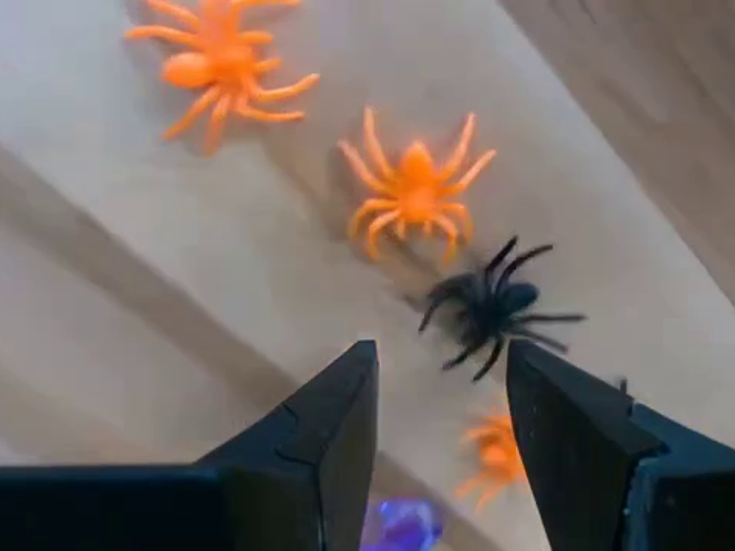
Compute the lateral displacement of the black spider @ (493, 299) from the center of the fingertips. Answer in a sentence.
Relative to the jaws, the side-to-side position of the black spider @ (493, 299) is 1.0 centimeters to the right.
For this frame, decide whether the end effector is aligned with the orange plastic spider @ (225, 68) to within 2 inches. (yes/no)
No
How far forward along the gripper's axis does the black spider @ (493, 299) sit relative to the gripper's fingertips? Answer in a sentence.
In the pointing direction, the distance still to close between the jaws and the black spider @ (493, 299) is 0.7 centimeters.
